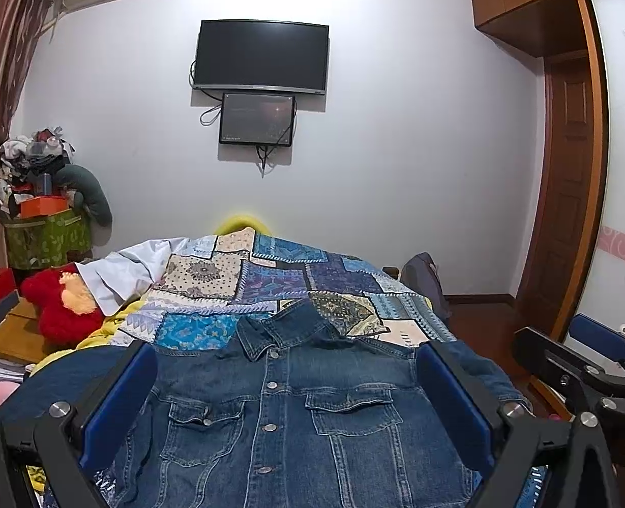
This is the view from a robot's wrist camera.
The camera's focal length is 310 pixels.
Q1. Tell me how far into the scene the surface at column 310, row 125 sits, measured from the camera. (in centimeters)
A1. About 170.0 centimeters.

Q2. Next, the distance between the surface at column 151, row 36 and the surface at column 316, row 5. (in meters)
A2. Roughly 1.024 meters in a straight line.

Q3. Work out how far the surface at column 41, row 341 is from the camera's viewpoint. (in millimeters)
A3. Somewhere near 540 millimeters.

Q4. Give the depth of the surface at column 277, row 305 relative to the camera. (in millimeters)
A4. The surface at column 277, row 305 sits about 714 millimeters away.

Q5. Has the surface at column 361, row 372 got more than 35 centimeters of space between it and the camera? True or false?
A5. True.

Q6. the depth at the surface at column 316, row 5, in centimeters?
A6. Close to 145.4 centimeters.

